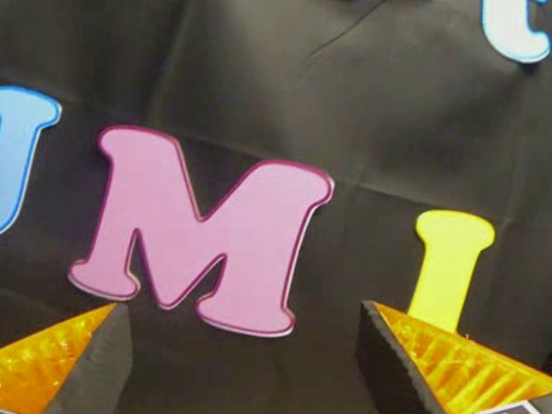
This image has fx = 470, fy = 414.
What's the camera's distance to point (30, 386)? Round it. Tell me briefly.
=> Roughly 9 centimetres.
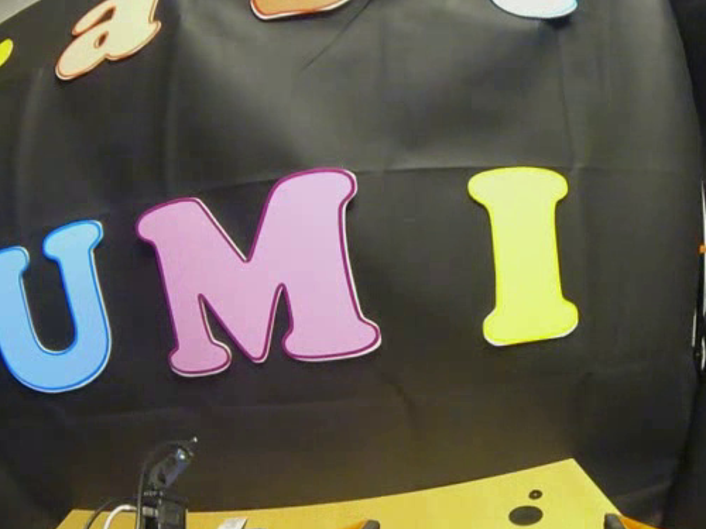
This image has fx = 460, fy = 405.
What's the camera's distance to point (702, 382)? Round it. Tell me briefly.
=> Roughly 67 centimetres.
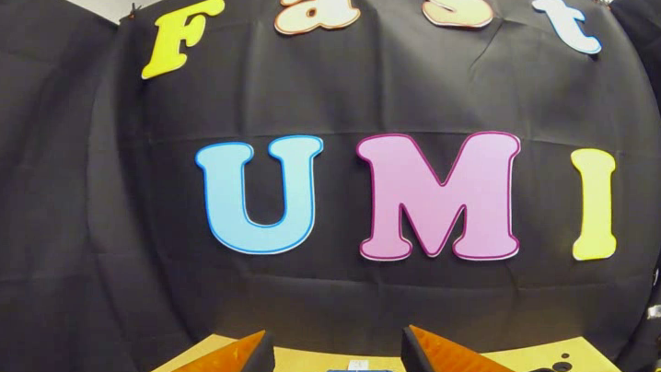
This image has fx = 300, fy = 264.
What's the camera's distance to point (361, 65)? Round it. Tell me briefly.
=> Roughly 60 centimetres.
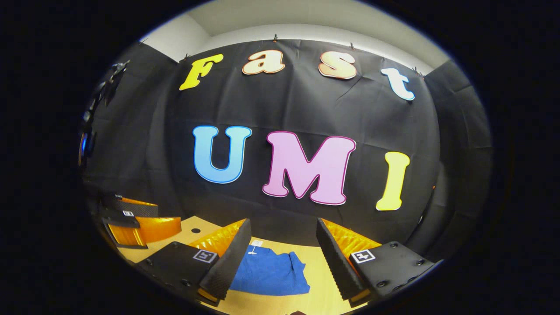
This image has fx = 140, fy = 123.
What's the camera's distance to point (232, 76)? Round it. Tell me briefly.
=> Roughly 58 centimetres.
